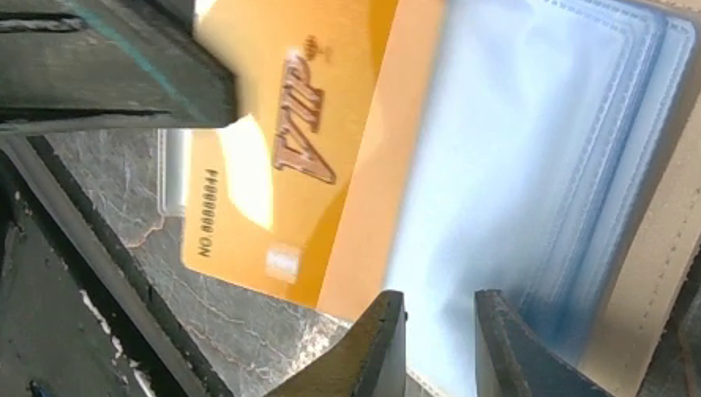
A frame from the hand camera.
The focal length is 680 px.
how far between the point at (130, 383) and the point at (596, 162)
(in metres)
0.214 m
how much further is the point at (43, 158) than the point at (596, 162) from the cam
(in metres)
0.204 m
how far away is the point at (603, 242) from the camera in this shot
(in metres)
0.129 m
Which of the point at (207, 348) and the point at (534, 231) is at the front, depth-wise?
The point at (534, 231)
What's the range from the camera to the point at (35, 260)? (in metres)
0.329 m
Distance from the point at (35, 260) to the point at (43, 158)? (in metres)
0.046 m
